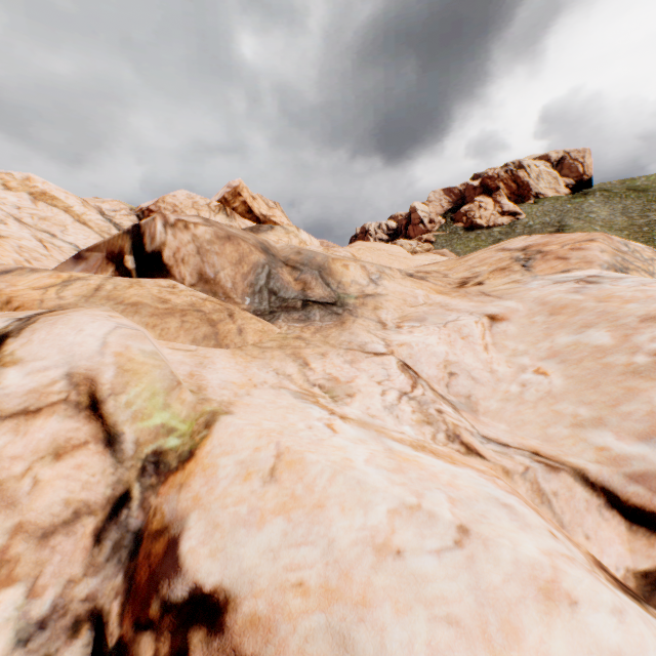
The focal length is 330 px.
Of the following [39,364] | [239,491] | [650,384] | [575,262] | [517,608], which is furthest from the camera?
[575,262]

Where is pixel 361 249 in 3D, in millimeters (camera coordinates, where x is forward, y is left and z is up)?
(27812, -2825, 6649)

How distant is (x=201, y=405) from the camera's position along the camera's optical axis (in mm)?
5461

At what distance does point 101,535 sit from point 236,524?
1.71 metres

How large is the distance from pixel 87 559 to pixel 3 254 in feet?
39.6

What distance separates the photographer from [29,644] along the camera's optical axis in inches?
130

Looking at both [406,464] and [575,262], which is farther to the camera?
[575,262]

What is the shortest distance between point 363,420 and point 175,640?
3704mm

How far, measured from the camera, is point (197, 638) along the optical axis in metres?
3.06

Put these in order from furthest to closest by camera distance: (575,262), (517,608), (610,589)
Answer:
1. (575,262)
2. (610,589)
3. (517,608)

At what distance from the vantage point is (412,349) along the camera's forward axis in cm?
856

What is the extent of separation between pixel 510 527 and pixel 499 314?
7.52m

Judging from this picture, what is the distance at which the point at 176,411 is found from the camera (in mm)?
5188

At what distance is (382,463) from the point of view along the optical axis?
434cm

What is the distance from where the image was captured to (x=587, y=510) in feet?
16.0

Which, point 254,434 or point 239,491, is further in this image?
point 254,434

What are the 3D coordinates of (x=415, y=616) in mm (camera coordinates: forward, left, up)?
(2754, -736, -2423)

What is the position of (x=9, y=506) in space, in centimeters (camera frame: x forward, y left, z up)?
(372, 361, -203)

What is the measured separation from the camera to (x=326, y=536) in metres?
3.41

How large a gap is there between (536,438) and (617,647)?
4.16 meters

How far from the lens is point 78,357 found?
5.01 meters

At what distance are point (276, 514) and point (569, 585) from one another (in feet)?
9.04

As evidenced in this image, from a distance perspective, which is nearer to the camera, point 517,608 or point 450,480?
point 517,608
